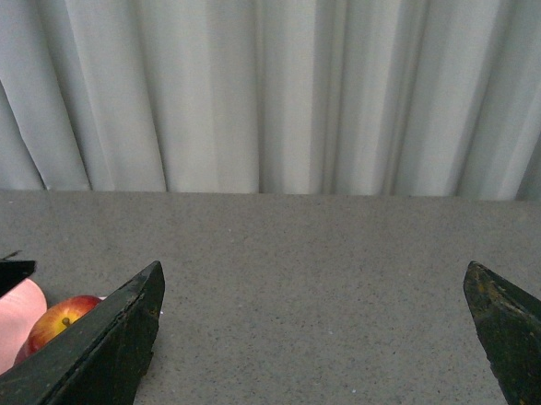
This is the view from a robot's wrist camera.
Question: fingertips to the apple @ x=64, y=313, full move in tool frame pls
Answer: 192mm left, then 182mm down, then 142mm forward.

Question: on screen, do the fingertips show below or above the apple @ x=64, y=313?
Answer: Above.

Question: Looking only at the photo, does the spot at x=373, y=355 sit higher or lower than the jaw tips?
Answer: Lower.

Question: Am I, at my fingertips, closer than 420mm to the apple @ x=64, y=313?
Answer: Yep.

